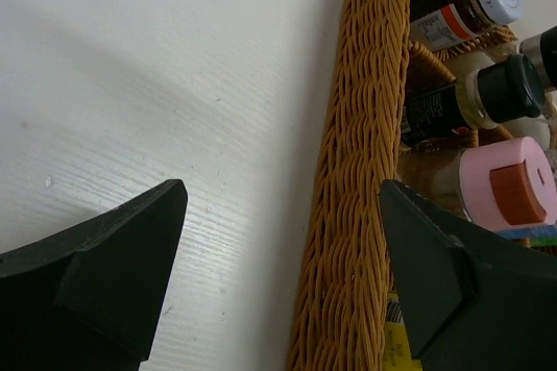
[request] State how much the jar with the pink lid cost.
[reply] I can't tell what it cost from the photo.
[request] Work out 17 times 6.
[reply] 17 times 6 is 102.
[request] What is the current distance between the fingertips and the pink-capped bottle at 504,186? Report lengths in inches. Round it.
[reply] 5 inches.
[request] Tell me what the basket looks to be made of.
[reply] The basket appears to be made of woven brown wicker.
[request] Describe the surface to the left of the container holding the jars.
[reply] It is a plain, pale, whitish flat surface with a few small specks on it.
